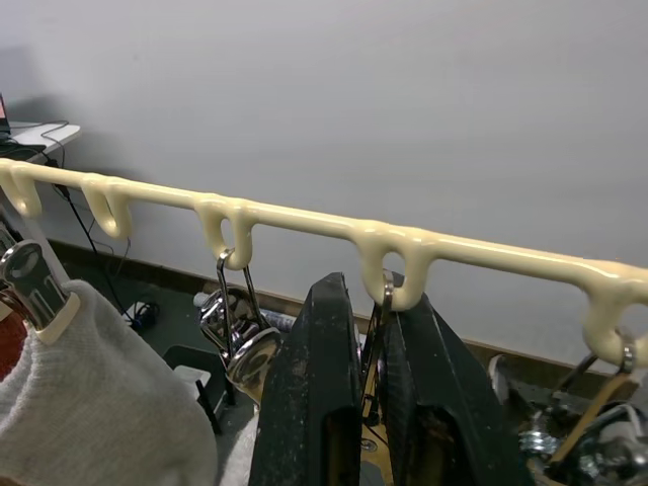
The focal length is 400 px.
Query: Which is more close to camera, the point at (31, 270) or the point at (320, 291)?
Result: point at (320, 291)
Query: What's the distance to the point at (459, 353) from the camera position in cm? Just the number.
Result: 6.9
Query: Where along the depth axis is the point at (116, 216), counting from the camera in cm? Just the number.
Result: 10.9
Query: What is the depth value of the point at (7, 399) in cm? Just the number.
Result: 14.4
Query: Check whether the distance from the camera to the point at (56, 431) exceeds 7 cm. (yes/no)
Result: yes
